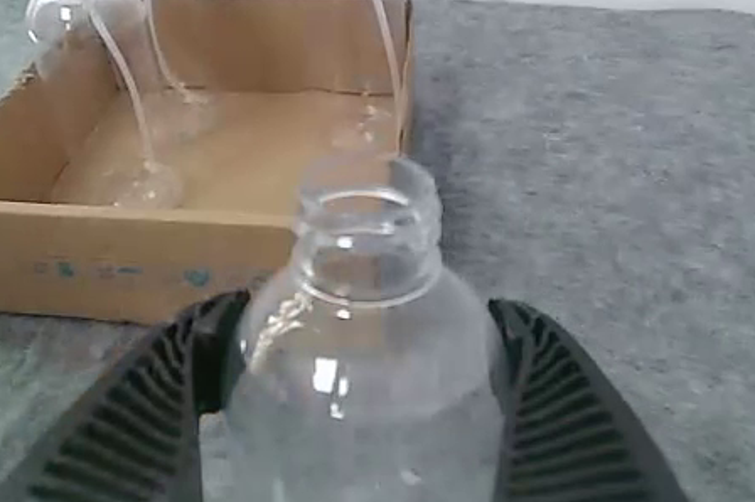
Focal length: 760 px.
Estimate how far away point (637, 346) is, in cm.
25.8
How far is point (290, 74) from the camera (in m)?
0.379
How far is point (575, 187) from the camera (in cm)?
32.3
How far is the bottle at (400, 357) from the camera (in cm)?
11.5
